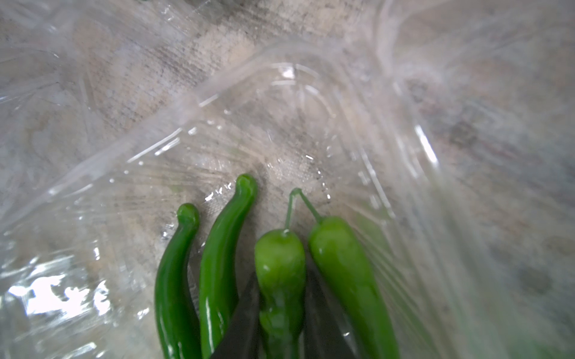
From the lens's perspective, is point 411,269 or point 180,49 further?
point 180,49

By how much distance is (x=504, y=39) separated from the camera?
85 mm

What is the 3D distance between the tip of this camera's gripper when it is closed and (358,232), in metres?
0.043

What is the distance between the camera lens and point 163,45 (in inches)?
4.70

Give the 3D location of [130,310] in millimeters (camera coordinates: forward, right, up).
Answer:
(123, -92, -79)

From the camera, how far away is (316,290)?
0.079 metres

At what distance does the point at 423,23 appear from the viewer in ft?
0.299

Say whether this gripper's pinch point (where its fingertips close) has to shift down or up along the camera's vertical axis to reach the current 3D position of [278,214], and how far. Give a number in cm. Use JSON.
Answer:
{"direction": "up", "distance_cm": 3.0}

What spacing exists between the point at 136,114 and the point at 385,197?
0.480ft

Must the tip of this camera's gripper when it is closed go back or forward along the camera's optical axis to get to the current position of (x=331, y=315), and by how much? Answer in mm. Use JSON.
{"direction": "back", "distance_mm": 27}

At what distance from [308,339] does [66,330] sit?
0.566 ft

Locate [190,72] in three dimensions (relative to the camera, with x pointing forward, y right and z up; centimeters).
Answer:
(11.5, -5.2, 5.3)

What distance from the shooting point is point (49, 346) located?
0.136 m

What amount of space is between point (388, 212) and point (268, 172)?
0.198 feet

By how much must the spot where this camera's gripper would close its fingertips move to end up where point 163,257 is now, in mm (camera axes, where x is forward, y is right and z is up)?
(7, -60, 10)

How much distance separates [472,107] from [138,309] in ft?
0.659

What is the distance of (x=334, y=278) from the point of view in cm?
8.3

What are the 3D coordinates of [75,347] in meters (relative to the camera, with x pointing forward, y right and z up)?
(0.132, -0.134, -0.107)

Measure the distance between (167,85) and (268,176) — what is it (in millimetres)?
79

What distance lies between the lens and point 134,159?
123 mm

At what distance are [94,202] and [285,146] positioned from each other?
0.129m

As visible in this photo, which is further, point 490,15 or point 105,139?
point 105,139

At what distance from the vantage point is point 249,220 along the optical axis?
0.352 ft

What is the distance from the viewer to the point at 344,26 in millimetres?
98

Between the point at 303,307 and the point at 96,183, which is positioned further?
the point at 96,183
